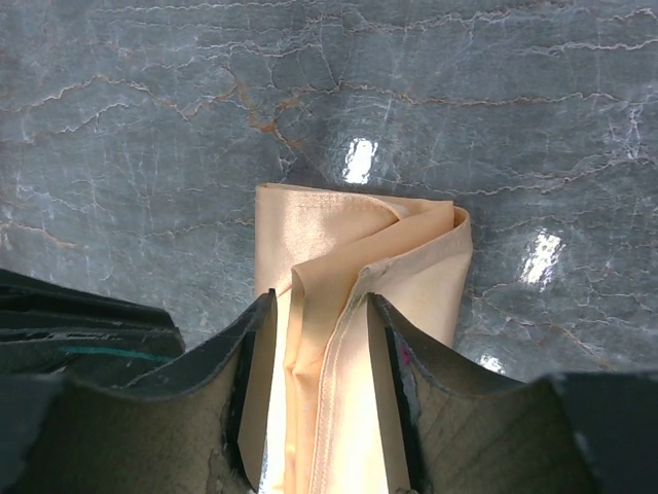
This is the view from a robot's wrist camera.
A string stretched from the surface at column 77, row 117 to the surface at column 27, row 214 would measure 9cm.
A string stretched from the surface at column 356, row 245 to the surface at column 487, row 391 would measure 9cm.
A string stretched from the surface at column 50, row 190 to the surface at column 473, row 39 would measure 27cm.
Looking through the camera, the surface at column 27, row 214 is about 28cm away.
